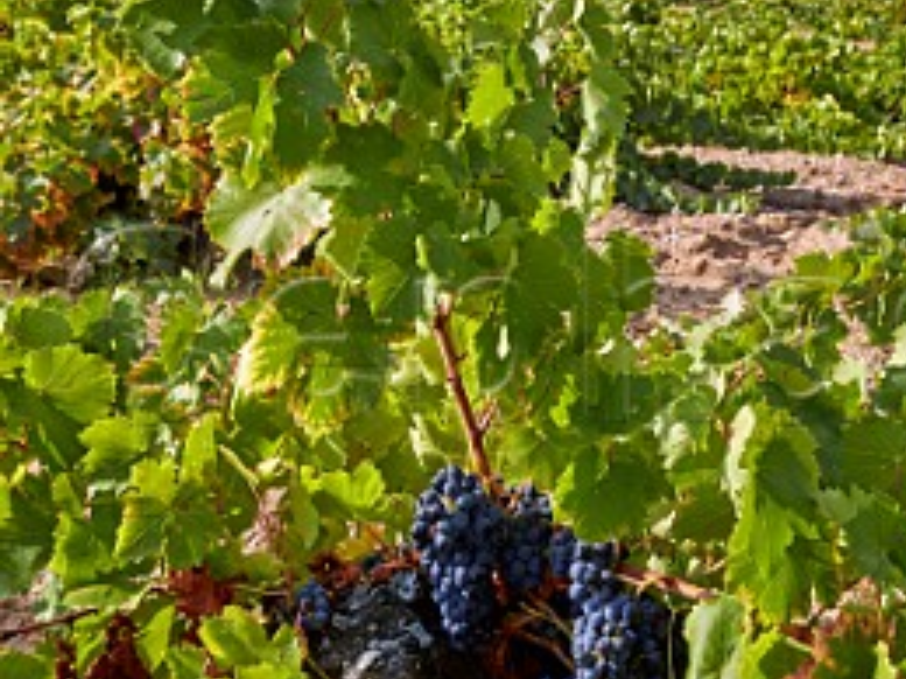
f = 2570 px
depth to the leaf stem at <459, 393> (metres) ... 2.00
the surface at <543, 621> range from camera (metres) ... 1.98
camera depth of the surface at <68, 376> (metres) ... 1.93
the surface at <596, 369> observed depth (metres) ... 1.84
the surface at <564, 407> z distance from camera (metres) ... 1.85
